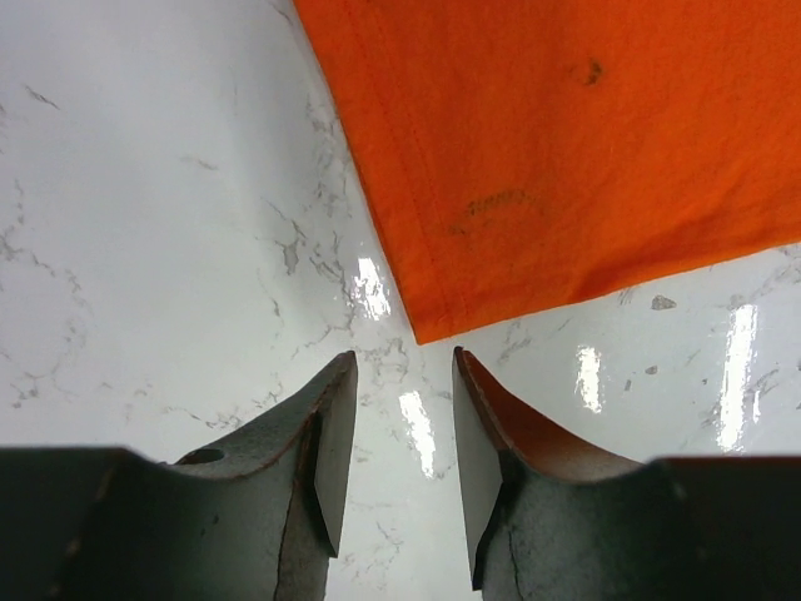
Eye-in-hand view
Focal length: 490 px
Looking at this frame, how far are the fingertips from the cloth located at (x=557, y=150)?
approx. 0.084 meters
